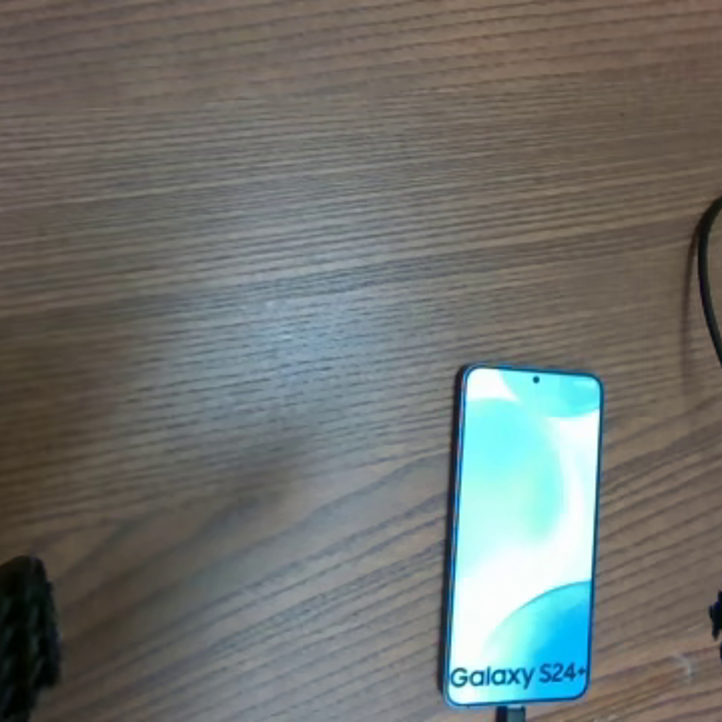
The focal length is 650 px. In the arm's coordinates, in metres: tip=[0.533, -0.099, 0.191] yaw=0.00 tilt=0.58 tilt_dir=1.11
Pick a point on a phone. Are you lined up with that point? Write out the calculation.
Phone: at (530, 412)
Spot straight below the gripper: (238, 465)
Offset right in the image ≈ 0.135 m
Offset up in the image ≈ 0.023 m
Image right, in the arm's axes = (cos(yaw), sin(yaw)) = (cos(0.00), sin(0.00)) = (1.000, 0.000)
Image up, in the arm's axes = (-sin(yaw), cos(yaw)) = (0.000, 1.000)
Move = offset right × image right + offset up × image up = 0.135 × (1.000, 0.000) + 0.023 × (0.000, 1.000) = (0.135, 0.023) m
Target = tip + move = (0.533, -0.099) + (0.135, 0.023) = (0.668, -0.076) m
Length of the move = √(0.135² + 0.023²) = 0.137 m
Lined up (within 0.02 m)? 0.137 ≥ 0.02, so no
